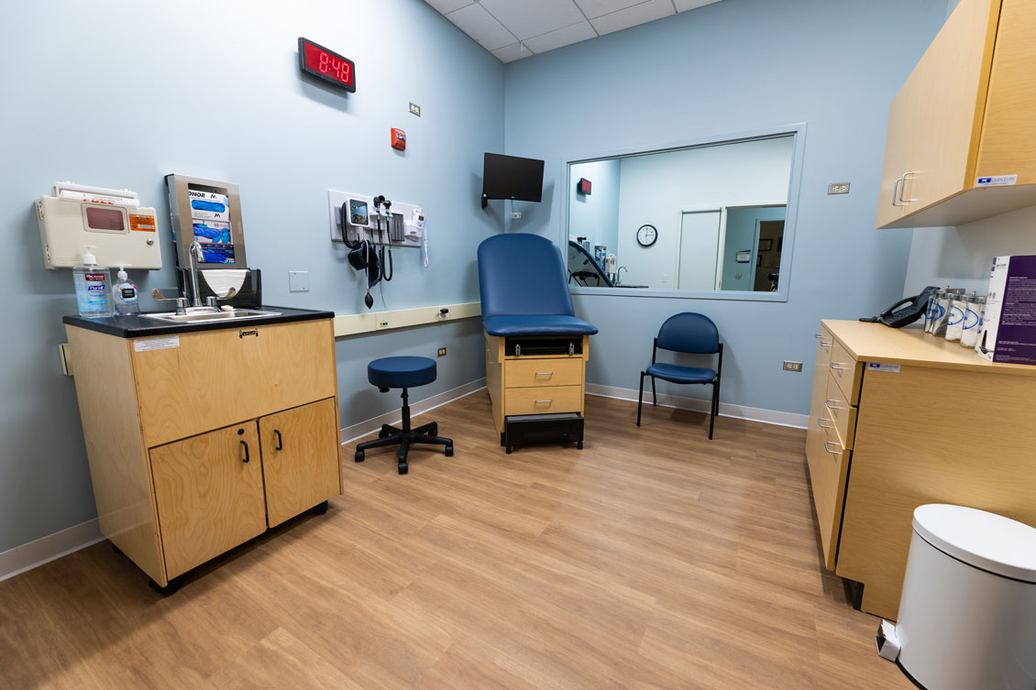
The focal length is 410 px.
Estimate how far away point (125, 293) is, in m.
1.693
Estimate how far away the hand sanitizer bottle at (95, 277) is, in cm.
163.2
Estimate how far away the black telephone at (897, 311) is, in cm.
200.8
